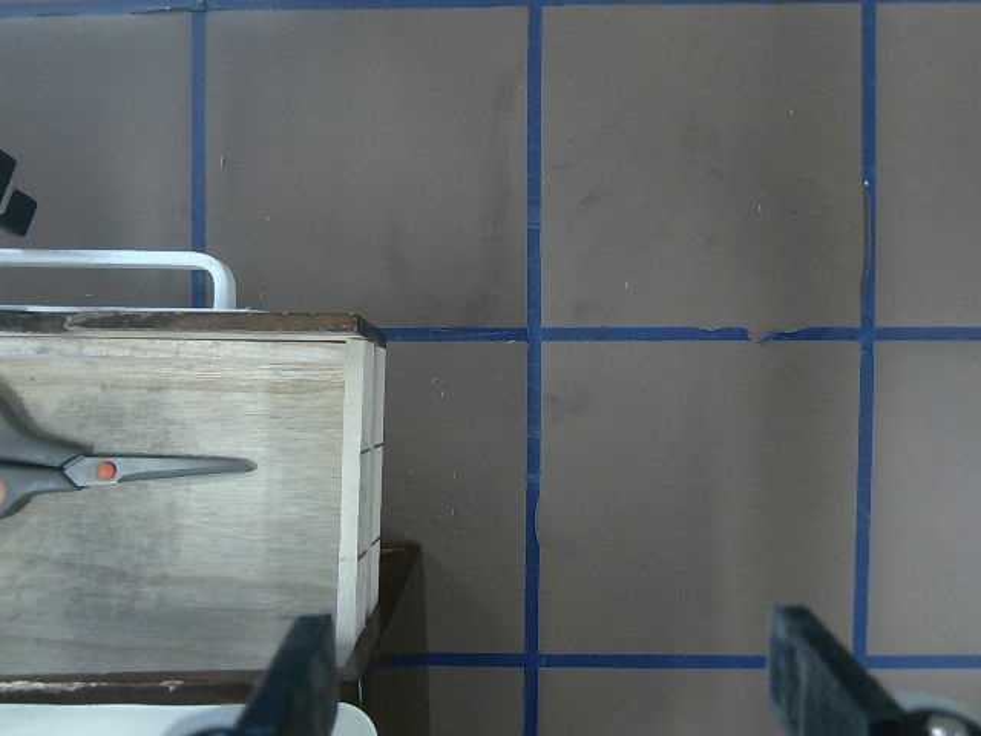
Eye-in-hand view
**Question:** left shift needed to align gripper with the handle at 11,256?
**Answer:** yes

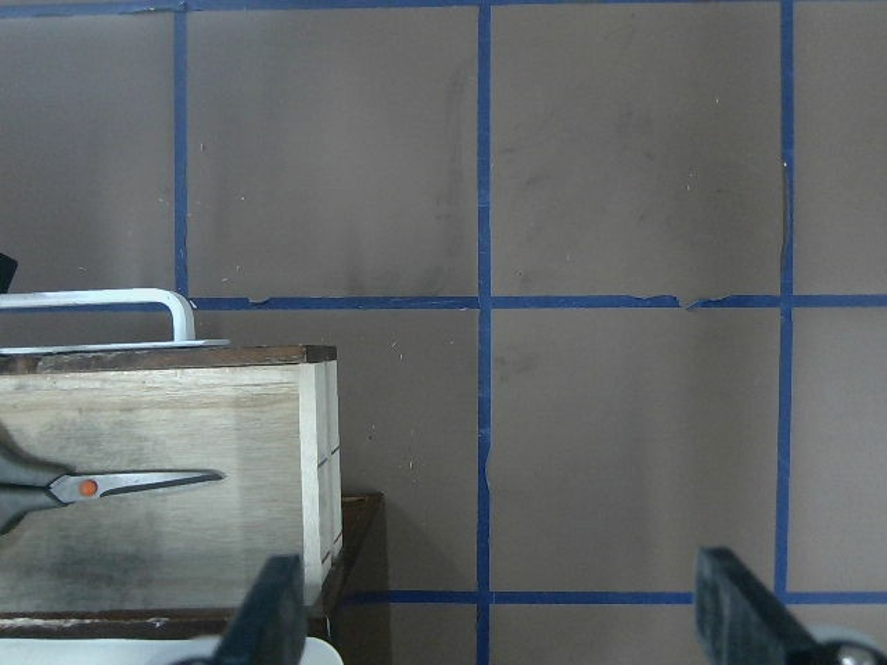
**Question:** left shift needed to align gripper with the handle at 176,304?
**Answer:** yes

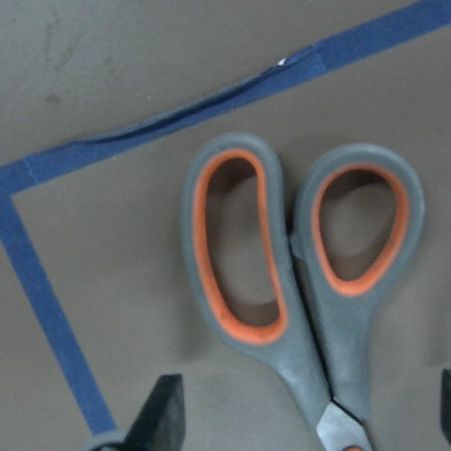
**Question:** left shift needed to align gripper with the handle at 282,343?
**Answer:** yes

